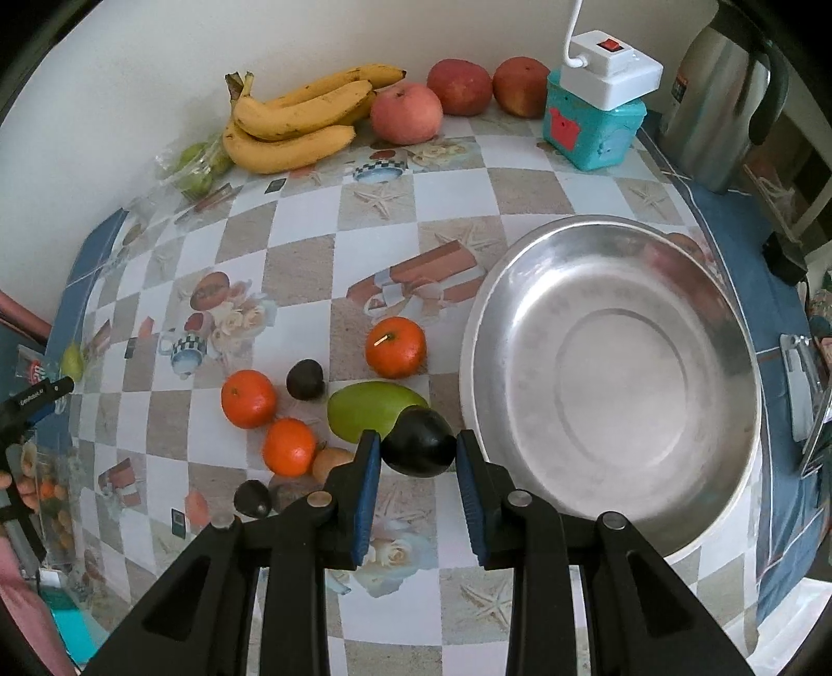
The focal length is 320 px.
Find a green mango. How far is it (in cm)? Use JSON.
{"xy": [374, 404], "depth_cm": 17.1}
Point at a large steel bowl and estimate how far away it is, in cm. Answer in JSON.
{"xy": [611, 376], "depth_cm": 18.7}
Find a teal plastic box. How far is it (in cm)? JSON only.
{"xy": [593, 137], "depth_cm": 20.0}
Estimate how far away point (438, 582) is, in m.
0.162
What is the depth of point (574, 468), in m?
0.172
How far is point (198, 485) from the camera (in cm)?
20.0
